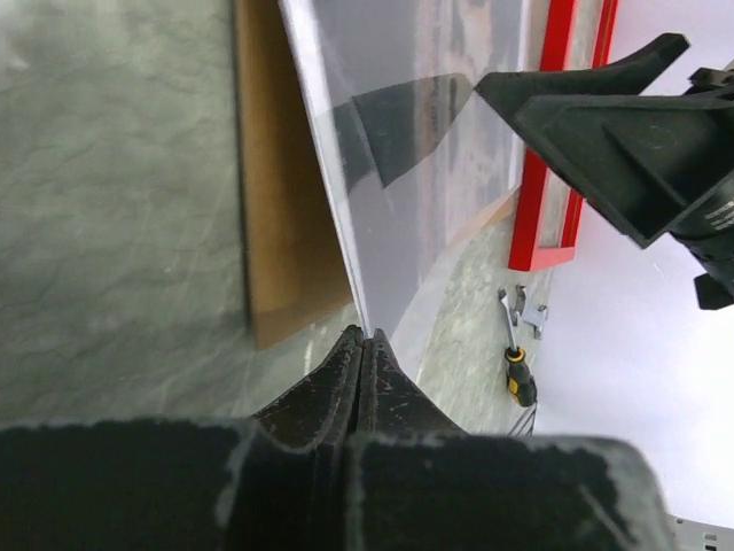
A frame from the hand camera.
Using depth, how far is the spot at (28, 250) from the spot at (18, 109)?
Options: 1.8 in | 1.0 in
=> 1.0 in
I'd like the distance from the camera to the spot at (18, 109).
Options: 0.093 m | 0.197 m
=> 0.093 m
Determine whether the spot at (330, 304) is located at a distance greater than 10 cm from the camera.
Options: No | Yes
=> Yes
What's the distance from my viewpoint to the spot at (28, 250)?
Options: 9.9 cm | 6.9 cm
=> 9.9 cm
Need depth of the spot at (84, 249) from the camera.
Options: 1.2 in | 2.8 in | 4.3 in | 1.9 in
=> 4.3 in
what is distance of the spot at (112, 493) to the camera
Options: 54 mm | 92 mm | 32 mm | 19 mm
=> 32 mm
